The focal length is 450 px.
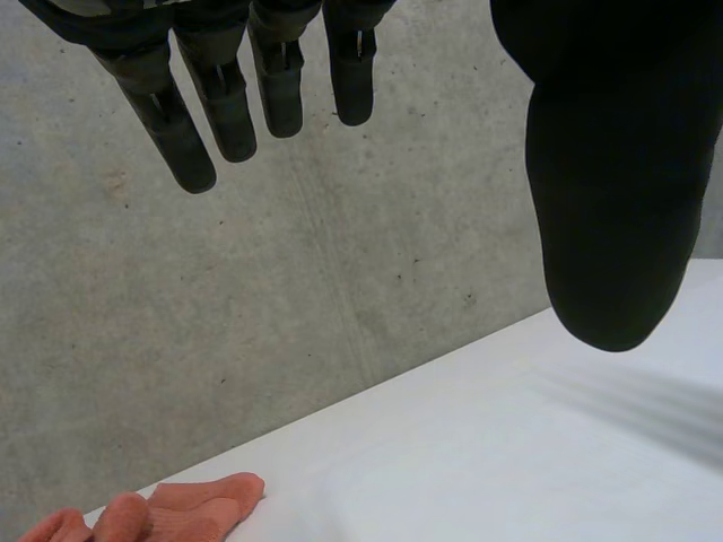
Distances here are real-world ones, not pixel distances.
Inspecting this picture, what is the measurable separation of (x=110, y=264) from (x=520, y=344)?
60.3cm

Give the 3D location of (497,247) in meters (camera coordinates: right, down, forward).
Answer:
(0.237, -0.047, 0.778)

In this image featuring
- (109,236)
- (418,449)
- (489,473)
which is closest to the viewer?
(489,473)

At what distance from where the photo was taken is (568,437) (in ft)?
1.39

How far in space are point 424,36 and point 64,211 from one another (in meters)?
0.59

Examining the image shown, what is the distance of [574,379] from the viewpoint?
525 millimetres

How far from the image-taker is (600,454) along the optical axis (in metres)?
0.39

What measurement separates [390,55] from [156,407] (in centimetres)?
63.2

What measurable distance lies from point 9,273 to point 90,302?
0.10m

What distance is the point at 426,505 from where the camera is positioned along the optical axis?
1.295 feet

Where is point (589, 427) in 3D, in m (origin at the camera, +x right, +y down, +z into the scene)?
(0.220, 0.149, 0.428)

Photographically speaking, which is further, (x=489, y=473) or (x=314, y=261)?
(x=314, y=261)

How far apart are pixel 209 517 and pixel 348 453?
0.17 m

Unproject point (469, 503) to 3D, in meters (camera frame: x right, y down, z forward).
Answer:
(0.092, 0.197, 0.380)

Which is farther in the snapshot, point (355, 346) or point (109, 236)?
point (355, 346)

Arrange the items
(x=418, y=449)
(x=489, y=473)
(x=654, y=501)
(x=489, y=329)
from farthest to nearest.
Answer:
(x=489, y=329), (x=418, y=449), (x=489, y=473), (x=654, y=501)

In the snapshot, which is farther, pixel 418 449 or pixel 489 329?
pixel 489 329

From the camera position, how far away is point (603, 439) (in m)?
0.41

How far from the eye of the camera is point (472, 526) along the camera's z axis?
1.158ft

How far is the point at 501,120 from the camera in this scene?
2.519 feet

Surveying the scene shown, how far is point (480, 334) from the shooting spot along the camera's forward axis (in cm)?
77.5

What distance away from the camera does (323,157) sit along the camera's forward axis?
674 millimetres

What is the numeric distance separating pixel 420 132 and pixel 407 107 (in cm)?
4.5
